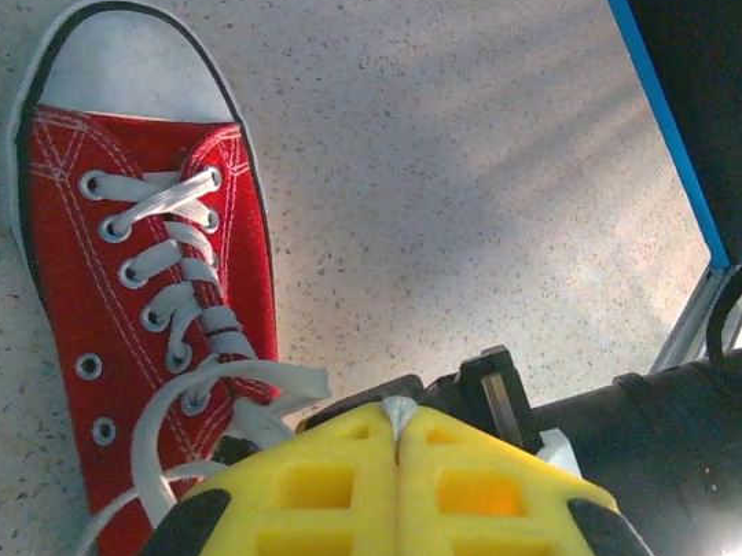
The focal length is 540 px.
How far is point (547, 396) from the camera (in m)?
0.367
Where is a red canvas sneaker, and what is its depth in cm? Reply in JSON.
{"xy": [135, 198], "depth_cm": 17.6}
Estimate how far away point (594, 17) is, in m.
0.542
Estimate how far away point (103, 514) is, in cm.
16.9
